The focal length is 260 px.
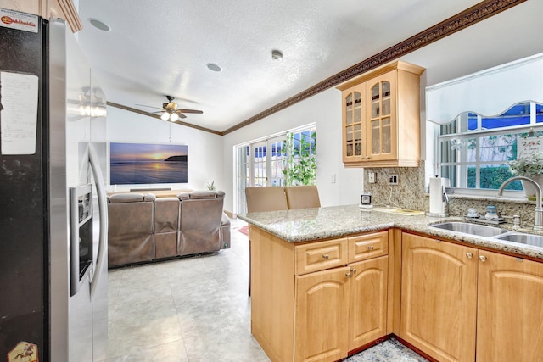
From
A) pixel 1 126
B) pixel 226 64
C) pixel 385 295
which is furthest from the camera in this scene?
pixel 226 64

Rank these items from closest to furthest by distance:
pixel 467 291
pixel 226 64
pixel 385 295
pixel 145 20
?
1. pixel 467 291
2. pixel 385 295
3. pixel 145 20
4. pixel 226 64

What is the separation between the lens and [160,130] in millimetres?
7215

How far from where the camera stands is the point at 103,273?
1.55 m

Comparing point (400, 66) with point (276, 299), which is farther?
point (400, 66)

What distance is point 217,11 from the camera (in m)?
2.35

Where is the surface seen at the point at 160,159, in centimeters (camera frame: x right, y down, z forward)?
(-304, -58, 719)

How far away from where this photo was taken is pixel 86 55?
155 inches

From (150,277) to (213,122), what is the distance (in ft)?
15.0

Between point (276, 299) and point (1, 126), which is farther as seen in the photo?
point (276, 299)

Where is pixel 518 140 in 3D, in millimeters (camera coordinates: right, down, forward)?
(1780, -293, 1885)

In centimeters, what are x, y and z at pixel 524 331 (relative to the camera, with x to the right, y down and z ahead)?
(121, 72, 125)

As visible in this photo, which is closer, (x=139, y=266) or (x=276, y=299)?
(x=276, y=299)

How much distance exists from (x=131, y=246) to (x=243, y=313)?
1.96 meters

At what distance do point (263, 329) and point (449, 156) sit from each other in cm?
211

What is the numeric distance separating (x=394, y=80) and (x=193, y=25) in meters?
2.01

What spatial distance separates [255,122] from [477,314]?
471 centimetres

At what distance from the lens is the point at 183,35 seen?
2.89 m

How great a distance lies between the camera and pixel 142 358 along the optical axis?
1786mm

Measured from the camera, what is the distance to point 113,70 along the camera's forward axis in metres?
4.43

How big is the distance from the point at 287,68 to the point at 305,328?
2.78 metres

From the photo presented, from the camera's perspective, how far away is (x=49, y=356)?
92cm

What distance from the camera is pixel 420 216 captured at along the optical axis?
210 cm
